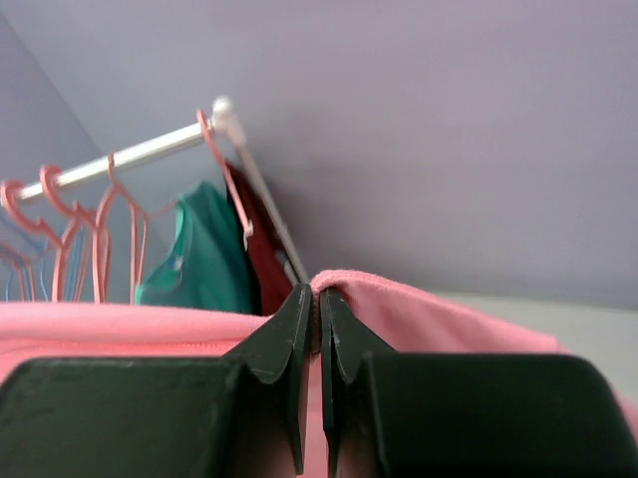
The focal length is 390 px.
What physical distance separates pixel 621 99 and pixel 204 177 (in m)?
0.722

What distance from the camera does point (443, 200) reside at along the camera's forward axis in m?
0.693

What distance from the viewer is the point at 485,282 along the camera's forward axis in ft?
2.568

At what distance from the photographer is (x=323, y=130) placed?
2.236 feet

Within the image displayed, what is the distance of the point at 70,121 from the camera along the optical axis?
0.841 metres

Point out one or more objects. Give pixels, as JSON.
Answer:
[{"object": "hanger", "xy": [16, 267]}, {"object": "t-shirt", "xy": [439, 314]}]

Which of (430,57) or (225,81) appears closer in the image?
(430,57)

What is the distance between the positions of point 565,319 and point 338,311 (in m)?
0.738

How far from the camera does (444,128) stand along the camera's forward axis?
1.981ft

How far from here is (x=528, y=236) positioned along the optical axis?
68.0cm

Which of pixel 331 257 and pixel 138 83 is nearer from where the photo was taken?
pixel 138 83

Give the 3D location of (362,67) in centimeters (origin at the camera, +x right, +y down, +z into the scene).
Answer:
(7.0, -25.4, 58.4)

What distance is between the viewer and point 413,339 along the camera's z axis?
6.67 inches

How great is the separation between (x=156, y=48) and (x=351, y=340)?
29.57 inches

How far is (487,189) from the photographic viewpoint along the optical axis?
647 mm

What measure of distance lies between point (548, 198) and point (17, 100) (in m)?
0.974

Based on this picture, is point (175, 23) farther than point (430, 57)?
Yes

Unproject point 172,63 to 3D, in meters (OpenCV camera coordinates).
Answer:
(-0.254, -0.311, 0.694)
